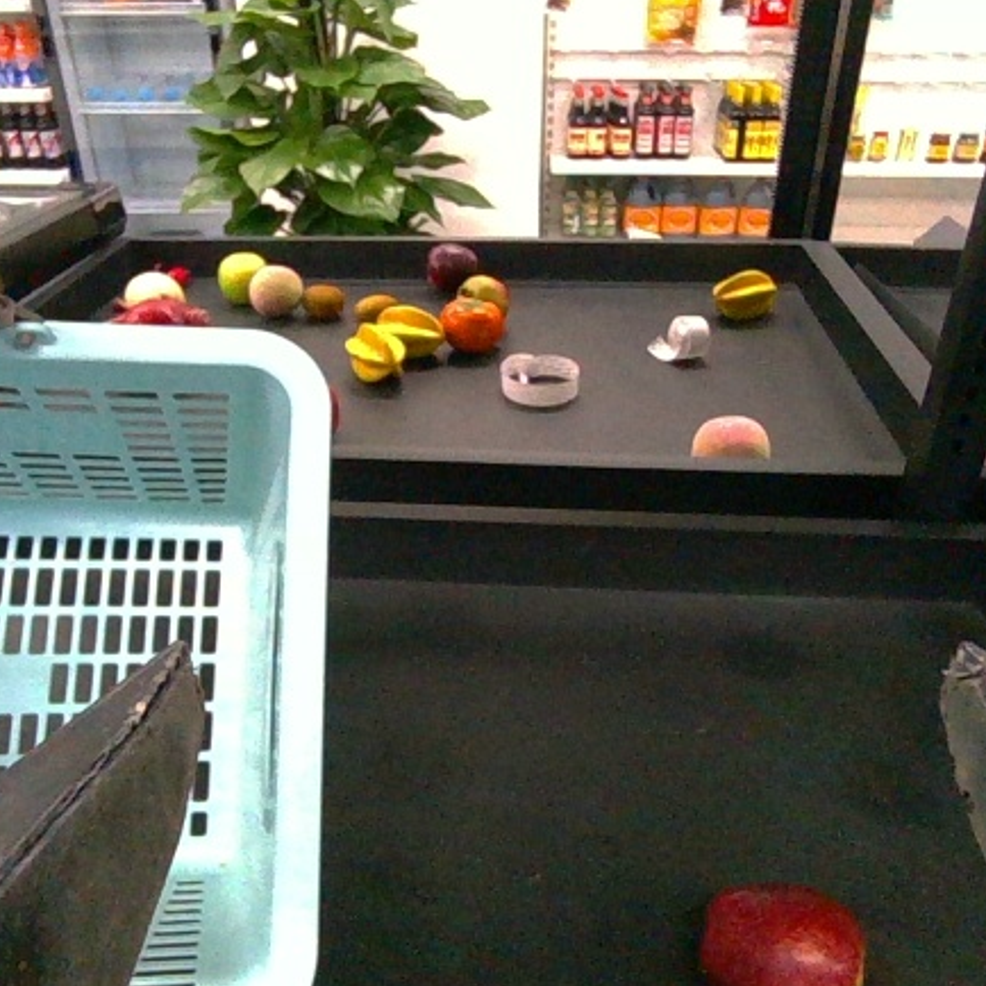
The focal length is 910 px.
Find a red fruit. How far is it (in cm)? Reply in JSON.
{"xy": [782, 943], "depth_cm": 47.6}
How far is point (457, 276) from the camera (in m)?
1.425
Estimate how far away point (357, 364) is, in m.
1.178
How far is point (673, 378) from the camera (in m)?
1.161
